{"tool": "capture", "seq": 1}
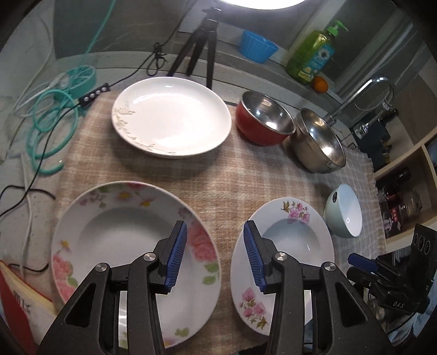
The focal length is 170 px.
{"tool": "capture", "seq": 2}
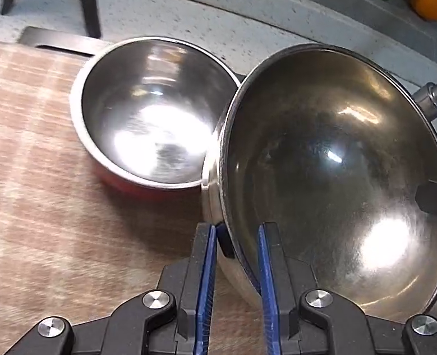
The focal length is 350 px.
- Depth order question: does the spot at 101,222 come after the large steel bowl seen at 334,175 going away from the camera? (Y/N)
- Y
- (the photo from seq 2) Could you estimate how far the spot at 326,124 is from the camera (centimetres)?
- 18.4 centimeters, roughly.
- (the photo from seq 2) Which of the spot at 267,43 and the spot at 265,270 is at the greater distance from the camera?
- The spot at 267,43, it's more distant.
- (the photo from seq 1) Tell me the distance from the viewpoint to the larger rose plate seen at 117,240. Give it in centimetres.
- About 15.1 centimeters from the camera.
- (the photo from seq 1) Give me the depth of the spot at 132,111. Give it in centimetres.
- Approximately 21.9 centimeters.
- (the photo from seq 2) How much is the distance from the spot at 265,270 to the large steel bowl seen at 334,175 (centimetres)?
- ~10.6 centimeters
